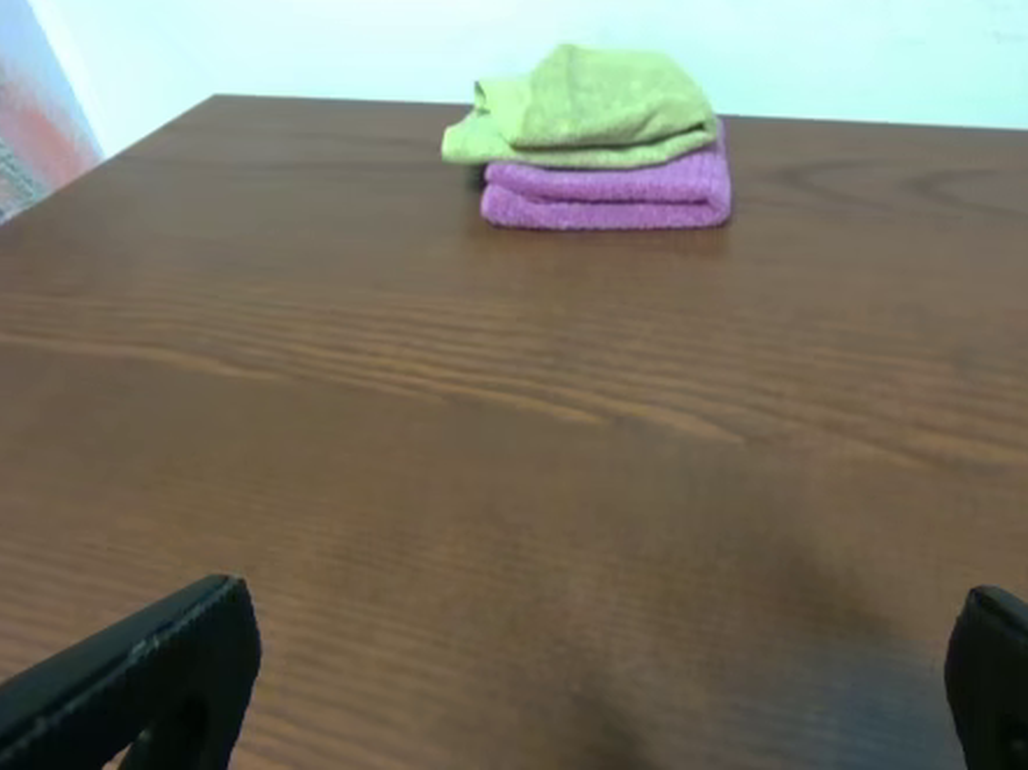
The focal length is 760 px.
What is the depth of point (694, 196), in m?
0.440
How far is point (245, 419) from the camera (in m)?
0.347
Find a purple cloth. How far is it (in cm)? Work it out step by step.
Pixel: (670, 196)
Edge pixels: (482, 210), (729, 178)
Size in pixels = sqrt((729 - 482)^2 + (210 - 178)^2) = 249 px
Physical size ≈ 14.8 cm
Depth = focal length * physical size / size in pixels = 760 * 14.8 / 249 = 45.2 cm
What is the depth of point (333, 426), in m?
0.341
